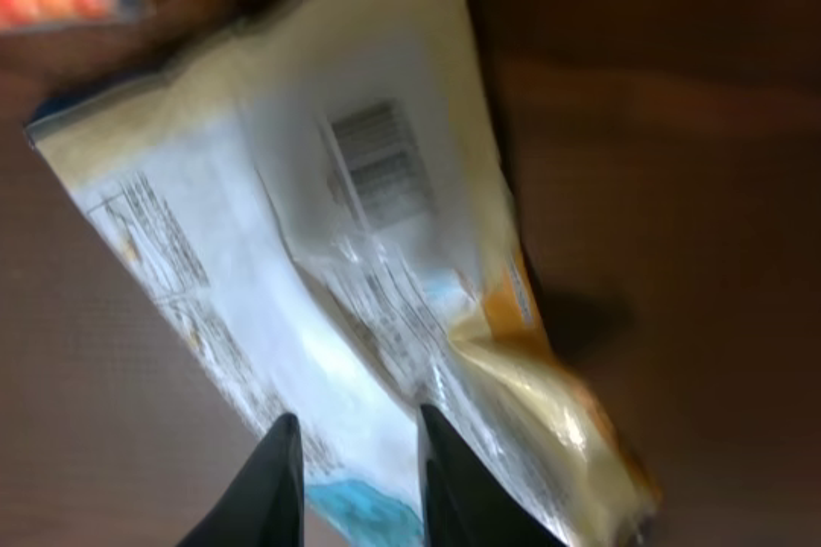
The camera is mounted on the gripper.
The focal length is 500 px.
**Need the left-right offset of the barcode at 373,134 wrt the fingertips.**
Approximately 7 millimeters to the right.

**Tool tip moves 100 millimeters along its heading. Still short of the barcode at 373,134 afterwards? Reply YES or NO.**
NO.

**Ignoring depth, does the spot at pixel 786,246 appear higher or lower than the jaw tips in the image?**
The spot at pixel 786,246 is higher in the image.

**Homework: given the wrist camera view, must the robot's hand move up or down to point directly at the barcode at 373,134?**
Go up to aim at the barcode at 373,134.

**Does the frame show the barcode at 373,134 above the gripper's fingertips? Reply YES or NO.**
YES.

